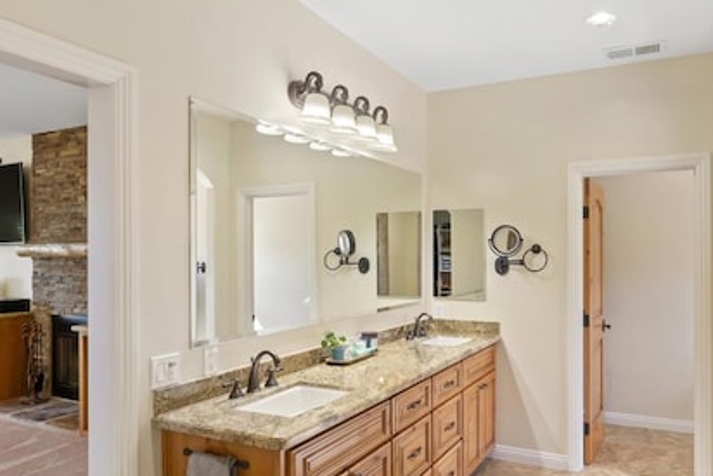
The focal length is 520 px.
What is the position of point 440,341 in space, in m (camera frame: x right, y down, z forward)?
(0.59, 0.72, 3.52)

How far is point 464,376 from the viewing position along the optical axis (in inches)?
120

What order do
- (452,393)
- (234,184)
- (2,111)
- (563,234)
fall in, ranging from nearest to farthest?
1. (234,184)
2. (452,393)
3. (563,234)
4. (2,111)

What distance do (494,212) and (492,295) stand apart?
0.61 meters

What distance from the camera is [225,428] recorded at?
5.79 feet

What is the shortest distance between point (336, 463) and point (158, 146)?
1.33m

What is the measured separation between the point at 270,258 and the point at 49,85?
8.46 ft

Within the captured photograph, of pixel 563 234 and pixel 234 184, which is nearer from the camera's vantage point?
pixel 234 184

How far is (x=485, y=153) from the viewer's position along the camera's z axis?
377cm

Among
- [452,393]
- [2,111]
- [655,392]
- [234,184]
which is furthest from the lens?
[2,111]

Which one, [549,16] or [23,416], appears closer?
[549,16]

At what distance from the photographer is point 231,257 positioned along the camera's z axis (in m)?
2.44

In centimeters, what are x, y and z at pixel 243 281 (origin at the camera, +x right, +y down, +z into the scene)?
(-50, 20, 248)

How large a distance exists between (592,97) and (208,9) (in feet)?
8.08

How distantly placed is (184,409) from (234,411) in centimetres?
19

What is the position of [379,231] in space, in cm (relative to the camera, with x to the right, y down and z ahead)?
(17, -4, 350)

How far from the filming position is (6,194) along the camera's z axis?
5.91m

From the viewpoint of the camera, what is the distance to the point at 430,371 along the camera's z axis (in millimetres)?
2573

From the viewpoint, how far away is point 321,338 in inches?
113

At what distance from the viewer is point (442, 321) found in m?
3.86

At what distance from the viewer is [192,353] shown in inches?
83.2

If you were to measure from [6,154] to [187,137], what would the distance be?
500 centimetres

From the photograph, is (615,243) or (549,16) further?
(615,243)
